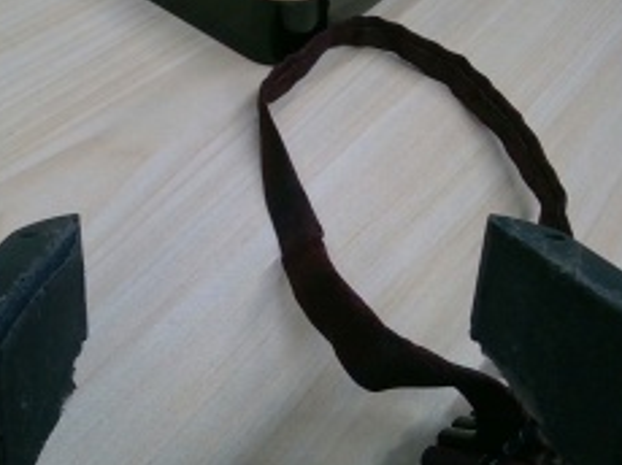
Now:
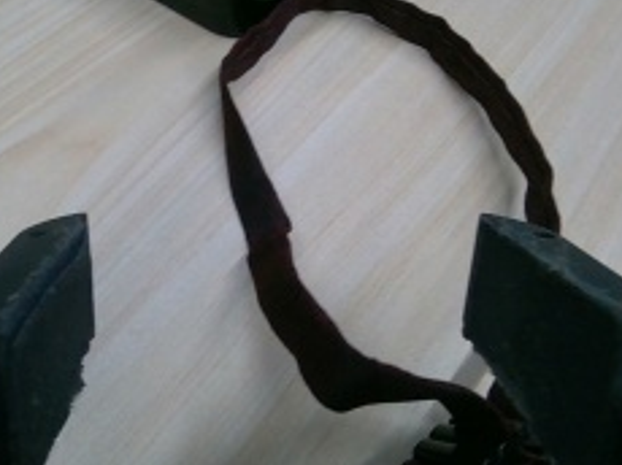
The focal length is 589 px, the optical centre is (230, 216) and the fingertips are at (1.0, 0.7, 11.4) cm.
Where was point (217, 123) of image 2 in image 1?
[254, 140]
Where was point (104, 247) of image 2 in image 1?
[146, 245]
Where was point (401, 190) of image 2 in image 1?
[424, 208]
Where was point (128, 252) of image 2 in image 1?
[169, 251]
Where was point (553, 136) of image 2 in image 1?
[565, 167]
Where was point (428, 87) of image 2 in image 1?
[449, 119]
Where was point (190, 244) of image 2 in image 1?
[227, 246]
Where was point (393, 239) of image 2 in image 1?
[416, 251]
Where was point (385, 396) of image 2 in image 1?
[415, 379]
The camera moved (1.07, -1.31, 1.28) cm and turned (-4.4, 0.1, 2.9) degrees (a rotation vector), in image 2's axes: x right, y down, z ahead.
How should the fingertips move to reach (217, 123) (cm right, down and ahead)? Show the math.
In image 1: (254, 140)
Lens distortion: small
Corrected for the turn = (254, 140) rotated by (4.4, -0.1, -2.9) degrees = (248, 92)
Disparity in x = 248 - 217 = 31 px
Pixels from centre = 248 - 230 = 18 px
Depth = (focal length * move right - pixels from centre * move ahead) / disparity = (589 * 1.07 - 18 * 1.28) / 31 = (630.23 - 23.04) / 31 = 607.19 / 31 = 19.6 cm
Right of the camera = (x - centre x) * depth / focal length = (217 - 230) * 19.6 / 589 = -0.4 cm
Down from the camera = (y - centre y) * depth / focal length = (123 - 216) * 19.6 / 589 = -3.1 cm
Offset = (right, down, depth) - fingertips = (-0.4, -3.1, 19.6) - (1.0, 0.7, 11.4) = (-1.4, -3.8, 8.2) cm
Would the fingertips close on that exact spot? no
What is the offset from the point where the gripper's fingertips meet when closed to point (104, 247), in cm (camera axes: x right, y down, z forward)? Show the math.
In image 1: (146, 245)
Lens distortion: small
Corrected for the turn = (146, 245) rotated by (4.4, -0.1, -2.9) degrees = (145, 204)
Disparity in y = 204 - 247 = -43 px
Pixels from centre = 204 - 216 = -12 px
Depth = (focal length * move down - pixels from centre * move ahead) / disparity = (589 * (-1.31) - (-12) * 1.28) / (-43) = (-771.59 - (-15.36)) / (-43) = -756.23 / (-43) = 17.6 cm
Right of the camera = (x - centre x) * depth / focal length = (104 - 230) * 17.6 / 589 = -3.8 cm
Down from the camera = (y - centre y) * depth / focal length = (247 - 216) * 17.6 / 589 = 0.9 cm
Offset = (right, down, depth) - fingertips = (-3.8, 0.9, 17.6) - (1.0, 0.7, 11.4) = (-4.8, 0.2, 6.2) cm
Would the fingertips close on that exact spot? no
